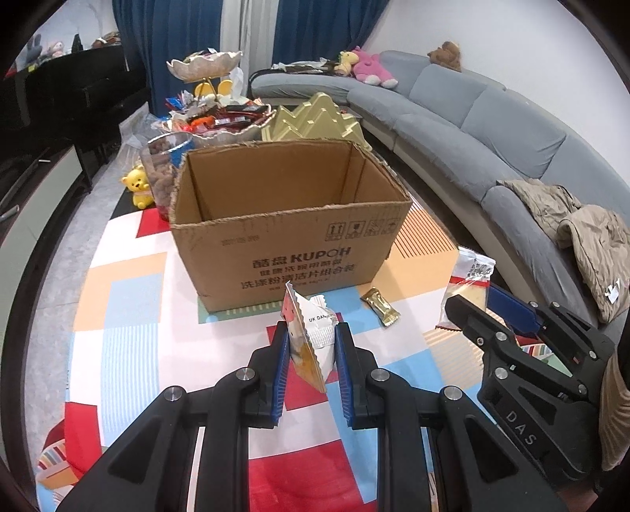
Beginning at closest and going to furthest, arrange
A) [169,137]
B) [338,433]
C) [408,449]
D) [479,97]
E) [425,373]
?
[408,449]
[338,433]
[425,373]
[169,137]
[479,97]

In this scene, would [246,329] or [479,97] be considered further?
[479,97]

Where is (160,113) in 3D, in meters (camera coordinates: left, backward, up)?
(1.518, -1.702, 1.549)

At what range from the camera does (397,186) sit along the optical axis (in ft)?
0.813

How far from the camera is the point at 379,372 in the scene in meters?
0.078

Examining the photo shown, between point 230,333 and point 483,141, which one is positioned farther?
point 483,141

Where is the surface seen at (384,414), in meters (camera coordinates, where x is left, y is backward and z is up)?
(-0.022, -0.063, -0.045)

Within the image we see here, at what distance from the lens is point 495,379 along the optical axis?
72mm

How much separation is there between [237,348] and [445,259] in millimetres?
373

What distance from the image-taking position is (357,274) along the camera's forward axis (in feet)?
1.011

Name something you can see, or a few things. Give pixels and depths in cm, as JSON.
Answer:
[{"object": "box", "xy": [291, 221], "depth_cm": 19.9}]

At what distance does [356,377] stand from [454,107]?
6.443 ft

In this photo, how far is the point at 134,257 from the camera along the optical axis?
324 millimetres

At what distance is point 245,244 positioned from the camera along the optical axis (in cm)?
20.6

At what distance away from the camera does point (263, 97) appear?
149.6cm

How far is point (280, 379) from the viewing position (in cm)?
8.2

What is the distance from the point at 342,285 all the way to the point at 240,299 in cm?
13.4

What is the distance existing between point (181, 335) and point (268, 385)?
0.793 ft
